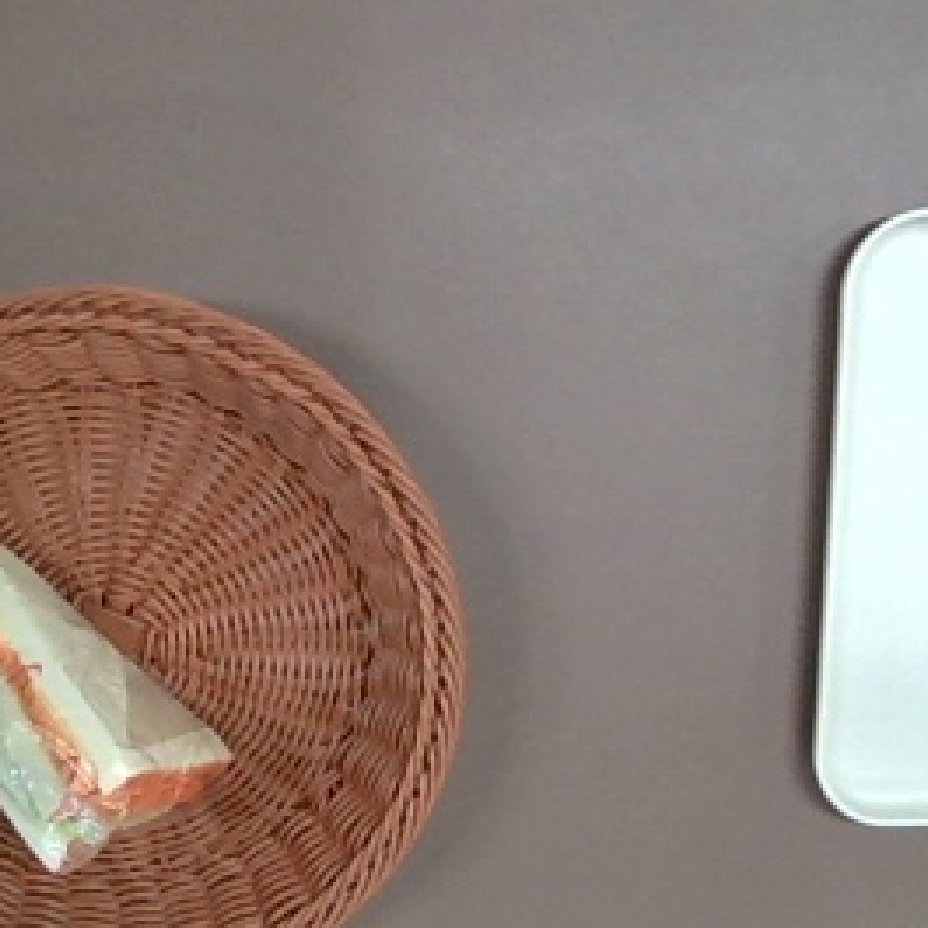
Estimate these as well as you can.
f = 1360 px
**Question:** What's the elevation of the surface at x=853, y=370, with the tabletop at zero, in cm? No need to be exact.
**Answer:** 0

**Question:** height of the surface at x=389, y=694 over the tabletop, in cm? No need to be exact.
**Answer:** 3

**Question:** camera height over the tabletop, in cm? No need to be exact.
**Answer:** 58

